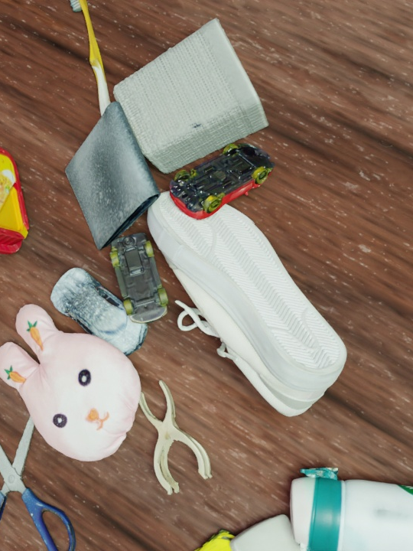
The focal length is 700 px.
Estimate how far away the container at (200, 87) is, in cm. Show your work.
Edges: (131, 129), (245, 71)
Real span ≈ 12.0 cm
Span in the image = √((245 - 131)² + (129 - 71)²) = 128 px
Depth = focal length · real span / span in the image = 700 · 12.0 / 128 = 65.6 cm
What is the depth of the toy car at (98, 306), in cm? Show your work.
Edges: (58, 280), (140, 346)
Real span ≈ 10.3 cm
Span in the image = √((140 - 58)² + (346 - 280)²) = 105 px
Depth = focal length · real span / span in the image = 700 · 10.3 / 105 = 68.7 cm
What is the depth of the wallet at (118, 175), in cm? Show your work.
Edges: (117, 102), (98, 248)
Real span ≈ 14.0 cm
Span in the image = √((117 - 98)² + (248 - 102)²) = 147 px
Depth = focal length · real span / span in the image = 700 · 14.0 / 147 = 66.7 cm
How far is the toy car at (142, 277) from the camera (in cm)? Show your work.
Edges: (125, 235), (151, 321)
Real span ≈ 8.6 cm
Span in the image = √((151 - 125)² + (321 - 235)²) = 90 px
Depth = focal length · real span / span in the image = 700 · 8.6 / 90 = 66.9 cm
